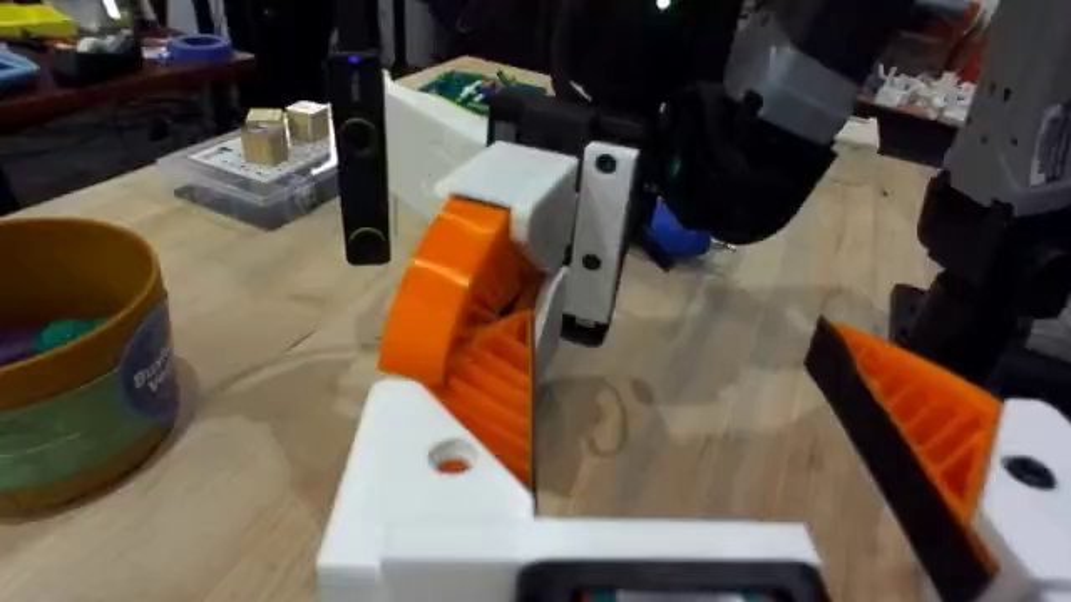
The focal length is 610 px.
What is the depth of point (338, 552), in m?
0.069
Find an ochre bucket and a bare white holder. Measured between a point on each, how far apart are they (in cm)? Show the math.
Ochre bucket: pixel (76, 385), depth ~ 26.0 cm
Bare white holder: pixel (439, 504), depth ~ 7.6 cm
Difference in the image plane ~ 18.3 cm
Depth difference = 26.0 - 7.6 = 18.4 cm
Straight-line distance = sqrt(difference in the image plane**2 + depth difference**2) = sqrt(18.3**2 + 18.4**2) = 26.0 cm
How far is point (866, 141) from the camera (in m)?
0.830
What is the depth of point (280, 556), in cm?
29.0
